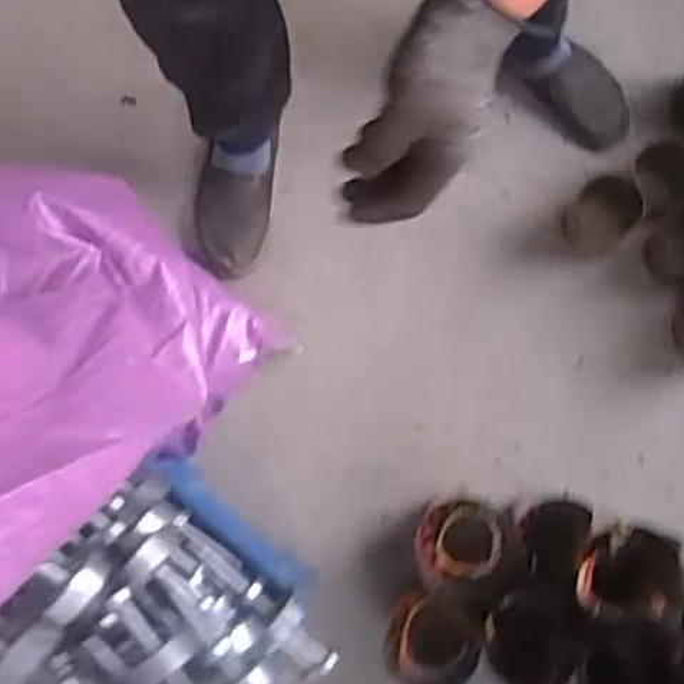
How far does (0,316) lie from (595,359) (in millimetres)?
777

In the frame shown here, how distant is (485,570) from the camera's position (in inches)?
42.95

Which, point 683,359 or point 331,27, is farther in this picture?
point 331,27

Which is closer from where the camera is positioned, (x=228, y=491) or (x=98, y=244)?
(x=98, y=244)

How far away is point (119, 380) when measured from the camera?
925 mm

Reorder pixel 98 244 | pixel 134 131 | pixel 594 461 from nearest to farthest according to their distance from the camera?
pixel 98 244, pixel 594 461, pixel 134 131

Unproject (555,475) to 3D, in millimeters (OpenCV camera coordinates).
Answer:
(307, 190, 1178)

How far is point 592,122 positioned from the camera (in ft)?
3.954

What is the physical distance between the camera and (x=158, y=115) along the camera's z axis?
1.300m

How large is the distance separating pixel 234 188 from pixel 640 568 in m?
0.764

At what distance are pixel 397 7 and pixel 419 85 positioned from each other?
0.821 meters

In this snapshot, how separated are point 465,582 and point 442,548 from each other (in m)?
0.054

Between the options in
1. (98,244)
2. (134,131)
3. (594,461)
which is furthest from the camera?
(134,131)

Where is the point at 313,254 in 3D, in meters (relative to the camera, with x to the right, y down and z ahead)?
(-0.039, -0.131, 1.250)

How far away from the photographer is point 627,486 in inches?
45.46

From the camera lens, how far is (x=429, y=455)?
1206 mm

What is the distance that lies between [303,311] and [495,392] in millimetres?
303

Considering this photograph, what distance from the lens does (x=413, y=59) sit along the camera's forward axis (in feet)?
1.610

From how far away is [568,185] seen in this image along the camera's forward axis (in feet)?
3.919

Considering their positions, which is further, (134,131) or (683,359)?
(134,131)

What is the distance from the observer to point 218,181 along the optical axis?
1.269m

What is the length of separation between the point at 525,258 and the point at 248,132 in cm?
43.1

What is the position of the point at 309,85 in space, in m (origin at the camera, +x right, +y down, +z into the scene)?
(-0.048, -0.396, 1.285)
